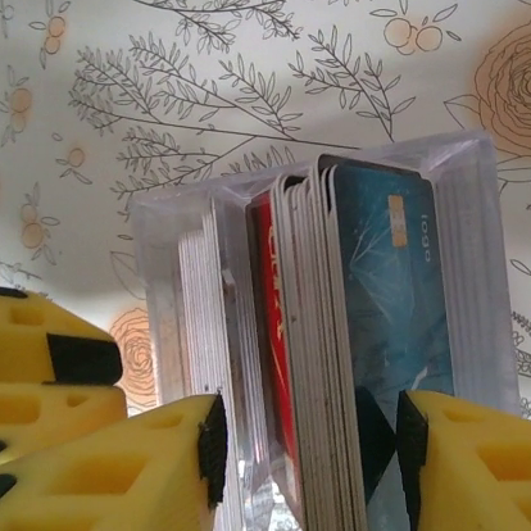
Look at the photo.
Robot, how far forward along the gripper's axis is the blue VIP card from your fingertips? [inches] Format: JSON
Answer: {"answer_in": 1.1}
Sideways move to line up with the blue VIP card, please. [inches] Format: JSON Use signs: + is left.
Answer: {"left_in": -0.6}
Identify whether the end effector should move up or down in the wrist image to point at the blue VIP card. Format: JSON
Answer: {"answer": "up"}
